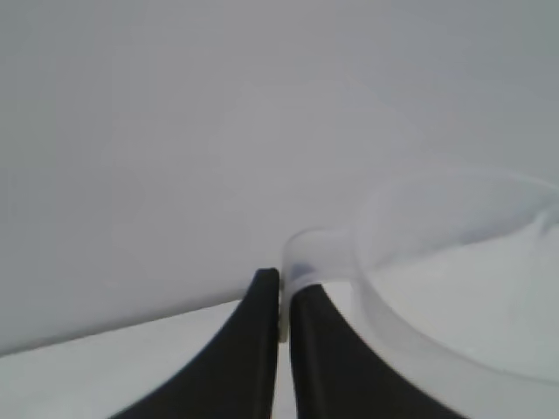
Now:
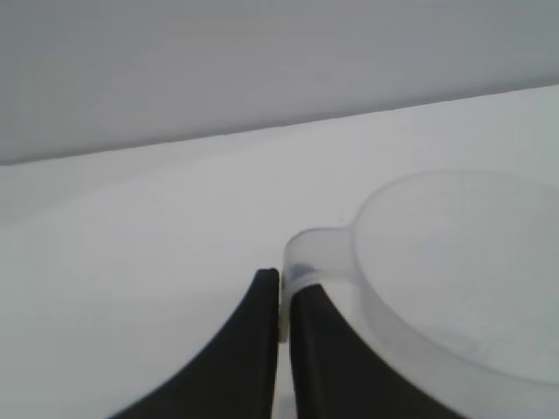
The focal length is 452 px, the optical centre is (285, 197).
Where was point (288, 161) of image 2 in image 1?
hidden
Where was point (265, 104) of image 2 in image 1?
[193, 292]
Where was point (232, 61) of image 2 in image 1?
[147, 265]
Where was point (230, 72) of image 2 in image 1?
[147, 274]
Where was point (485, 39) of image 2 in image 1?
[406, 204]
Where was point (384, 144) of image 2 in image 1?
hidden
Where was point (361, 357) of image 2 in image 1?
on the gripper
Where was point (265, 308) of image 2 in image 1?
on the gripper
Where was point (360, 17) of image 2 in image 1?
[270, 208]
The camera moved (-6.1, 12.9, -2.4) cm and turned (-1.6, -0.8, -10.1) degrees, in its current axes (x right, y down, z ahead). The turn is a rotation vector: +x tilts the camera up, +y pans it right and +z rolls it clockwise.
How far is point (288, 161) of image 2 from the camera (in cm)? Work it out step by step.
Match in image 1: hidden, so can't triangulate
Depth ≈ 33.5 cm
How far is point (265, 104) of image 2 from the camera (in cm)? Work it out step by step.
Match in image 1: (193, 292)
Lens distortion: small
Corrected for the turn = (193, 292) rotated by (1.6, 0.8, 10.1) degrees = (186, 262)
Shift in y = 262 - 104 = 158 px
Pixels from centre = 262 - 197 = 65 px
Depth = (focal length * move down - pixels from centre * move ahead) / shift = (452 * 12.9 - 65 * (-2.4)) / 158 = (5830.8 - (-156)) / 158 = 5986.8 / 158 = 37.9 cm
